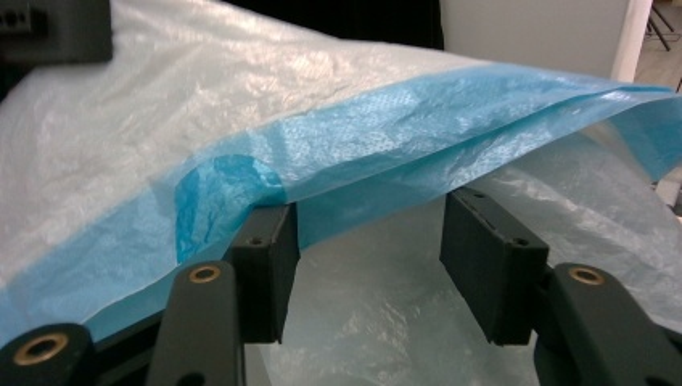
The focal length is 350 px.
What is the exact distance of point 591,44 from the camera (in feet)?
4.544

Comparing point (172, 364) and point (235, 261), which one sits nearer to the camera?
point (172, 364)

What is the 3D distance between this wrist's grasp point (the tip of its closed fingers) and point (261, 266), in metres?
0.048

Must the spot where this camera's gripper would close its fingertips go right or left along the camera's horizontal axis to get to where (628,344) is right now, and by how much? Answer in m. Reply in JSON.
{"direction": "right", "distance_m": 0.034}

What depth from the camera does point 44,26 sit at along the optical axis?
0.112 meters

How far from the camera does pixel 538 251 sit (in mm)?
70

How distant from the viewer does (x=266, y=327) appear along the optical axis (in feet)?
0.246

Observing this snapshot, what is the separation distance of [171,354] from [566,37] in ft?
5.892

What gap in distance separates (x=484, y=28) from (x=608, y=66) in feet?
1.718

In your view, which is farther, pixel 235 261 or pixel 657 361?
pixel 235 261

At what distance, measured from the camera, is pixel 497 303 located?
73 millimetres

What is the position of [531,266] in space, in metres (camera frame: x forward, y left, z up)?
(0.070, -0.039, -0.015)

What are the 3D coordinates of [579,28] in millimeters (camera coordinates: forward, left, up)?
(1382, -954, 655)

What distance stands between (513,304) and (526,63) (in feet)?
5.863

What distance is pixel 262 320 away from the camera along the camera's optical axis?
2.94 inches

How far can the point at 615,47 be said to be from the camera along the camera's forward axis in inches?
53.03

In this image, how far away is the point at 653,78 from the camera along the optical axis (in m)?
2.401

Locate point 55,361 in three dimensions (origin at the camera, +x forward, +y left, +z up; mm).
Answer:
(50, 41, -24)

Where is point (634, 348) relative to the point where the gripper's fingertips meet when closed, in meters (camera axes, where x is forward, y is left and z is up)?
(-0.062, -0.034, -0.016)

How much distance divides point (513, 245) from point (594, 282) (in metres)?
0.015

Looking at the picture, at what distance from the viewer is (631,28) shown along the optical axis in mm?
1434

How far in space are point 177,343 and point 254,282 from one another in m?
0.022

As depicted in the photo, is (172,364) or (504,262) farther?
(504,262)
